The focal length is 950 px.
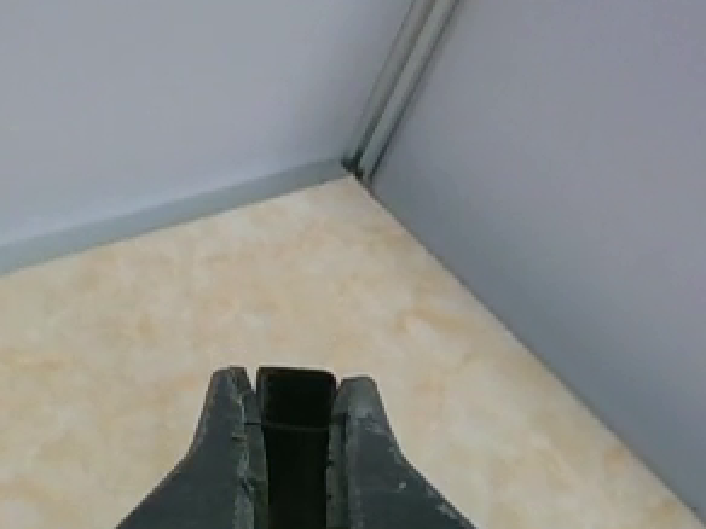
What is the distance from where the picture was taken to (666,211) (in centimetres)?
73.0

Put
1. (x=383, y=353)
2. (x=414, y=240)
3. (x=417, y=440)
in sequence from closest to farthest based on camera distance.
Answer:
(x=417, y=440) < (x=383, y=353) < (x=414, y=240)

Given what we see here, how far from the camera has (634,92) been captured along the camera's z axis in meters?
0.72

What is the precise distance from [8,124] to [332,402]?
20.50 inches

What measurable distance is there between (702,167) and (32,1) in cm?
47.7

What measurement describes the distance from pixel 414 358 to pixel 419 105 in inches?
10.17

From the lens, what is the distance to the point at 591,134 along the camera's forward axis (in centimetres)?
75.7

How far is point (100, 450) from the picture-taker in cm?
55.9

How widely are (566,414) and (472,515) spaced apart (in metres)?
0.15

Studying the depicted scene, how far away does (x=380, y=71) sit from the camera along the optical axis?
2.799 feet

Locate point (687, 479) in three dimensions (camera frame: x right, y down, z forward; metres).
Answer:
(0.258, 0.166, 0.739)

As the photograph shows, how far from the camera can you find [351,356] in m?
0.70

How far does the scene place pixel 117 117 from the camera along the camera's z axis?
653 mm

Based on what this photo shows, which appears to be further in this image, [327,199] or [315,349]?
[327,199]

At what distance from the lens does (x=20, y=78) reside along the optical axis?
0.57 m

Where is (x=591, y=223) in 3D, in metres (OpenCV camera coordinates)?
(0.192, -0.033, 0.776)

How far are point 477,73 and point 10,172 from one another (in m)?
0.40

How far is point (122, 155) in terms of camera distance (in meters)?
0.69

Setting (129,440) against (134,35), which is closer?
(129,440)

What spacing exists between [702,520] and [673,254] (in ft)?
0.66

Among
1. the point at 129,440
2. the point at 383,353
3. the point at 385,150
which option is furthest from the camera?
the point at 385,150

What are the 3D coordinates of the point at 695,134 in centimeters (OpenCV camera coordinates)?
(24.8, -9.5, 70.1)

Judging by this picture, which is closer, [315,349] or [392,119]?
[315,349]
